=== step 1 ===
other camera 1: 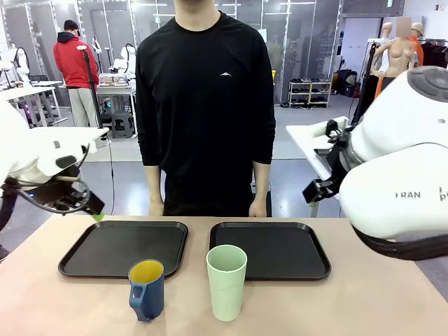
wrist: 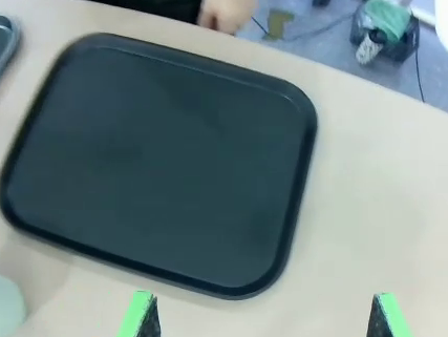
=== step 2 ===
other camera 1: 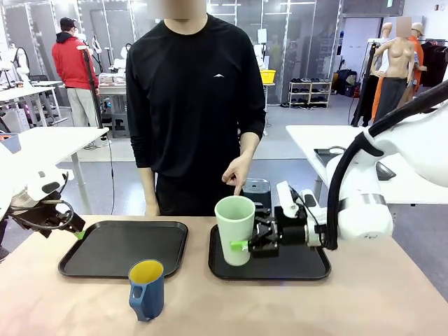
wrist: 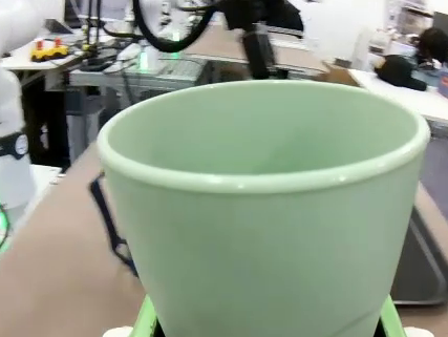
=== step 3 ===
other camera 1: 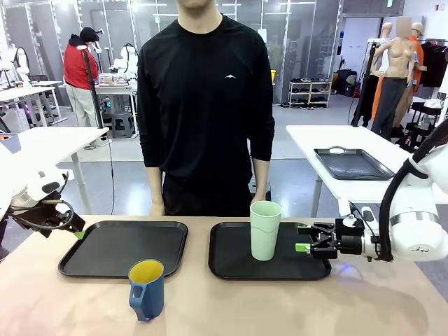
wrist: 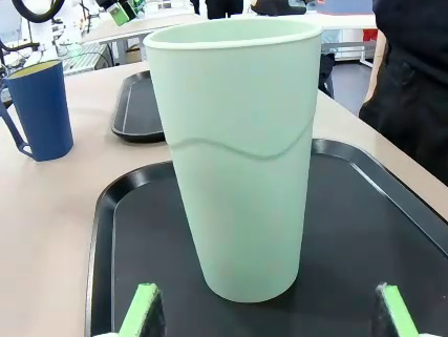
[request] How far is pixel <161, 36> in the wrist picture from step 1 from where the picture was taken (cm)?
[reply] 48.2
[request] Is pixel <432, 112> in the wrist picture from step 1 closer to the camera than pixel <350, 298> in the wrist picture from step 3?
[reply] no
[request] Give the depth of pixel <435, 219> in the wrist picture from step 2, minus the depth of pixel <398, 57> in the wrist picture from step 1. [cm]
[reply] -98.4
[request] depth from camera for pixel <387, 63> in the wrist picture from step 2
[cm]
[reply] 140.3
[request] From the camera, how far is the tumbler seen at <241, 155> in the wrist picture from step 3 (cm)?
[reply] 18.0
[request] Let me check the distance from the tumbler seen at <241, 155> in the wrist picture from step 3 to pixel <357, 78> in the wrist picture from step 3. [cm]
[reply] 363.2
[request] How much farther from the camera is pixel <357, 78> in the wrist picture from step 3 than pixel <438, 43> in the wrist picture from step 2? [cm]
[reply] 169.5
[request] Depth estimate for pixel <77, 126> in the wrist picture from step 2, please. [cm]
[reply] 188.1
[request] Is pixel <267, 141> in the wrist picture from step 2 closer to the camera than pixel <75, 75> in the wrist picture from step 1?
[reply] yes
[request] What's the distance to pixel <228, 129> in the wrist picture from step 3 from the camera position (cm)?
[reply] 17.3
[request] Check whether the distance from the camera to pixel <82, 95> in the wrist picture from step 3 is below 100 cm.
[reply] yes
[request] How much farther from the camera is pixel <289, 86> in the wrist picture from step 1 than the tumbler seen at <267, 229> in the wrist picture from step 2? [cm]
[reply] 39.7
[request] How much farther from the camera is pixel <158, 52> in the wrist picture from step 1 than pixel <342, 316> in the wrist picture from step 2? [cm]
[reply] 38.7
